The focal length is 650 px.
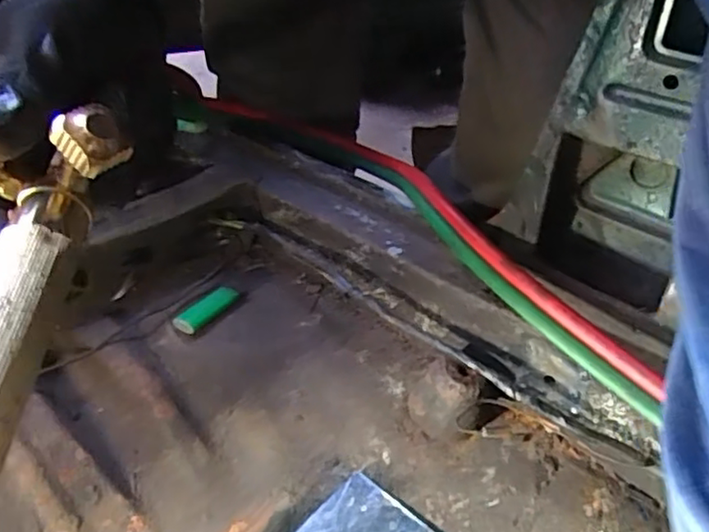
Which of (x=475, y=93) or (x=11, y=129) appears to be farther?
(x=475, y=93)

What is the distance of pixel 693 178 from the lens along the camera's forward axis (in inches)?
12.35

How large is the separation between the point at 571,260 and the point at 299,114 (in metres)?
0.35

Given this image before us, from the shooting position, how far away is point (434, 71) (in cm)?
173.9

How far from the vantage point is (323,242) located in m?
0.63

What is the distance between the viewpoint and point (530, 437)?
20.45 inches

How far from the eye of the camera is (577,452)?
1.675 ft

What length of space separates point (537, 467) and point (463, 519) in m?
0.07

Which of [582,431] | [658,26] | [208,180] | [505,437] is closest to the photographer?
[658,26]

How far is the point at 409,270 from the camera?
560mm

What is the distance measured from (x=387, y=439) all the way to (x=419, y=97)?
4.494 ft

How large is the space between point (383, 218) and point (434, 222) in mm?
60

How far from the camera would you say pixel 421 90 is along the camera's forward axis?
69.02 inches

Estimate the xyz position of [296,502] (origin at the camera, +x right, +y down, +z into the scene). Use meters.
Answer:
(-0.044, 0.181, 0.501)

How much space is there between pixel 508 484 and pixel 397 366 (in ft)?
0.45

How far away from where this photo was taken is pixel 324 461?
0.53 meters

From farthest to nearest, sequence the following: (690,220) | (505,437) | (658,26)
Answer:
(505,437), (658,26), (690,220)

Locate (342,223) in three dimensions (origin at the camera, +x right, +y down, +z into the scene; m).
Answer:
(-0.011, -0.040, 0.611)

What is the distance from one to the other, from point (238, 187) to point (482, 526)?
15.64 inches

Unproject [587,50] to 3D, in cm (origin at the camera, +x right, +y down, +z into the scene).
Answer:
(14.7, -13.6, 41.1)

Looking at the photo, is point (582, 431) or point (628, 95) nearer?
point (628, 95)

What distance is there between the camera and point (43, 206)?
0.806 feet

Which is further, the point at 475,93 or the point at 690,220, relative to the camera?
the point at 475,93
